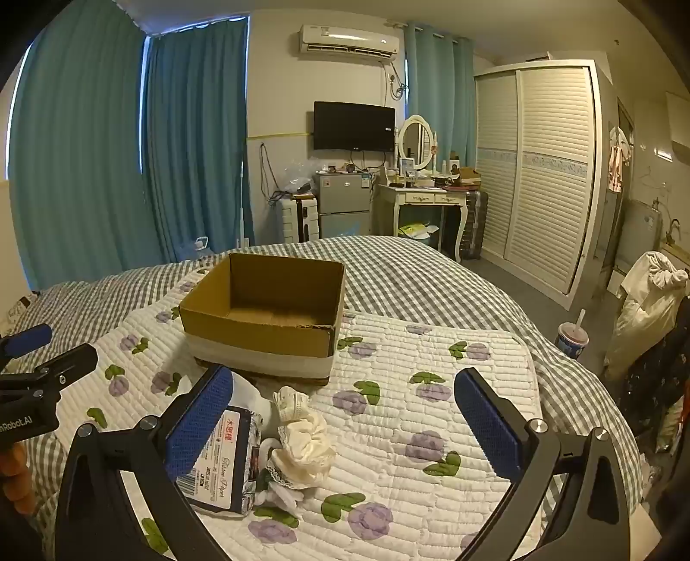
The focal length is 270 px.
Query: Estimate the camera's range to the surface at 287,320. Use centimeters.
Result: 48 cm.
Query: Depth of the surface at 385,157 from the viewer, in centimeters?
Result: 222 cm.
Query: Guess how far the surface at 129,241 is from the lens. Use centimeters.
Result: 143 cm.
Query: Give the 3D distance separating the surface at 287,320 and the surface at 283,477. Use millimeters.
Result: 307 mm.
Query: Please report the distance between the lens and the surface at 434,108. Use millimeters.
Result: 2054 mm.
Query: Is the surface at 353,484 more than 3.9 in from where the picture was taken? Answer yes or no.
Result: Yes.
